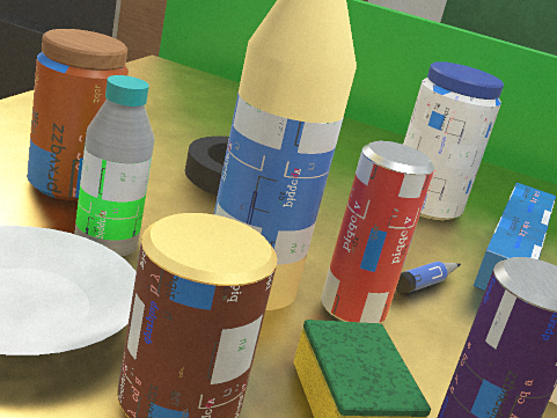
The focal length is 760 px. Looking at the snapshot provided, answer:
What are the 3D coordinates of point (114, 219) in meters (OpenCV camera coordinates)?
(-0.124, 0.008, 0.575)

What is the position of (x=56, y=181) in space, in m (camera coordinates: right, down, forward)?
(-0.187, -0.023, 0.645)

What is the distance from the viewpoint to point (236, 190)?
535 mm

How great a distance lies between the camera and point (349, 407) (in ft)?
1.402

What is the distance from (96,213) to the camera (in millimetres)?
573

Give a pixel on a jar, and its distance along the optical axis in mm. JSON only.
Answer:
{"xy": [453, 132], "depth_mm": 751}

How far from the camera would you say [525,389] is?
0.400 m

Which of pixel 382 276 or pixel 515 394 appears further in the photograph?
pixel 382 276

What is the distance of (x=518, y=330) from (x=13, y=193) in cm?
44.0

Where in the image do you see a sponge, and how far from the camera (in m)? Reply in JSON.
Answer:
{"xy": [359, 388], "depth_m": 0.445}

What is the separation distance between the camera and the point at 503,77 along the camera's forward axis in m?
1.019

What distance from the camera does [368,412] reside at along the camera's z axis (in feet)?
1.414

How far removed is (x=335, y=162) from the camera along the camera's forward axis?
889 millimetres

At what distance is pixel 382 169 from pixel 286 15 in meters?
0.122

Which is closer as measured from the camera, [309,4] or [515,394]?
[515,394]

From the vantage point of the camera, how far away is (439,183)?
0.773 meters

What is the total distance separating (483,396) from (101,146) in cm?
31.4

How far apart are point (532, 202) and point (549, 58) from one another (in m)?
0.285

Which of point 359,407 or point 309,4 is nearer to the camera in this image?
point 359,407

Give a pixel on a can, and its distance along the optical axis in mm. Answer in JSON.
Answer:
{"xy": [376, 232], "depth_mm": 537}

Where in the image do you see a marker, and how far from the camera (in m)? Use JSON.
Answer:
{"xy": [424, 276], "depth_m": 0.640}
